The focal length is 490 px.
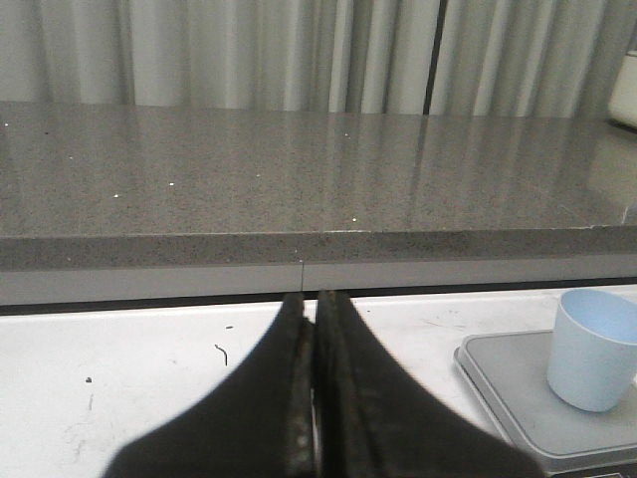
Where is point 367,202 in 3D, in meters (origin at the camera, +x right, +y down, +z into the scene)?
(0.066, -0.019, 0.662)

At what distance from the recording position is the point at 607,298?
0.436 meters

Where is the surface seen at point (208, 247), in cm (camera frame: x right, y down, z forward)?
(-12.6, 3.5, 55.5)

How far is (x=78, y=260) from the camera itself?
53.6cm

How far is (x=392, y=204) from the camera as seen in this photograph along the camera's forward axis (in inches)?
25.97

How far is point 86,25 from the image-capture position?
1.026 m

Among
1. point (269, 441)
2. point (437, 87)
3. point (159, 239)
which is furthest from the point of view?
point (437, 87)

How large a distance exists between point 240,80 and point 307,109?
0.174 m

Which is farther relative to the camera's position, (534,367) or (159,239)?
(159,239)

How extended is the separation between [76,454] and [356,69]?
39.91 inches

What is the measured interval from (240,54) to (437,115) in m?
0.509

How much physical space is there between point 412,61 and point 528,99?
33.2 centimetres

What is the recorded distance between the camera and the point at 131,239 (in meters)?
0.534

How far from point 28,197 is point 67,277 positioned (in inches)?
5.26

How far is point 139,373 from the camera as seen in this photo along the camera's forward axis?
1.560ft

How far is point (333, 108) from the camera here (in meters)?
1.191

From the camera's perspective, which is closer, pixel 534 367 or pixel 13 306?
pixel 534 367

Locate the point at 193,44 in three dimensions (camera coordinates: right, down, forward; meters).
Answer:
(-0.287, -0.393, 1.118)

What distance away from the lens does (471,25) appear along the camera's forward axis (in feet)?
3.876

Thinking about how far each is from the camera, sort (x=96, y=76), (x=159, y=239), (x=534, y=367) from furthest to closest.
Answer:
(x=96, y=76)
(x=159, y=239)
(x=534, y=367)

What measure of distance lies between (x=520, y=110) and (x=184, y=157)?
906mm

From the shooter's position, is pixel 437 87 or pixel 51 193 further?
pixel 437 87

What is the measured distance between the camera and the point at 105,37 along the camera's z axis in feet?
3.474
